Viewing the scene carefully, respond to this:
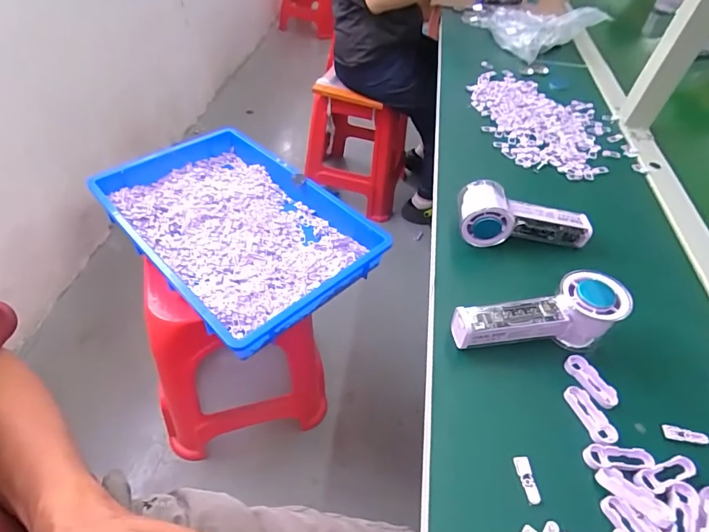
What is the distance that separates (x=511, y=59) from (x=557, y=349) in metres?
0.701

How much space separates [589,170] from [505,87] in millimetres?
248

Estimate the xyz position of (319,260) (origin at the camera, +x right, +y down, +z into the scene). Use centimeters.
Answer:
(-6.9, -1.0, 79.5)

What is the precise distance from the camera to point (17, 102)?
981 mm

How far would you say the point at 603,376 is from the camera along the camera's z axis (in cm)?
40.9

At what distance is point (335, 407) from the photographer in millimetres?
1108

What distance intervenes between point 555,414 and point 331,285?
16.12 inches

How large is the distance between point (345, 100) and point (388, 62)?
174mm

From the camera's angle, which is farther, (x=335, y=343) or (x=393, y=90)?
(x=335, y=343)

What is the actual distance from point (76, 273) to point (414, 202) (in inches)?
44.36

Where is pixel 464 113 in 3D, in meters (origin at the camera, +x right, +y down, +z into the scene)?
(0.186, -0.261, 0.746)

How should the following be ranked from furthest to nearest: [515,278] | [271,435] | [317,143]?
1. [317,143]
2. [271,435]
3. [515,278]

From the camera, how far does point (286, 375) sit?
0.889 metres

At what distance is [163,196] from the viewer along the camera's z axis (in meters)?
0.876

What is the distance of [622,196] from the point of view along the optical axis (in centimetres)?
60.4

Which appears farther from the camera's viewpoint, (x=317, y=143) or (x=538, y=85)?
(x=317, y=143)

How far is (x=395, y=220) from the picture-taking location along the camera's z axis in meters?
1.598

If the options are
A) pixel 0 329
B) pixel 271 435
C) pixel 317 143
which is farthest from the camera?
pixel 317 143

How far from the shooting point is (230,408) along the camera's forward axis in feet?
2.944

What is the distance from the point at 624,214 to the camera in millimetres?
577

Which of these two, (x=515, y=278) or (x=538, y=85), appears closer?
(x=515, y=278)

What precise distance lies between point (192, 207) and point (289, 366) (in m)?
0.389

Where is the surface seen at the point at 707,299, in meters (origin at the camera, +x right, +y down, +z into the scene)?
(0.395, 0.038, 0.513)
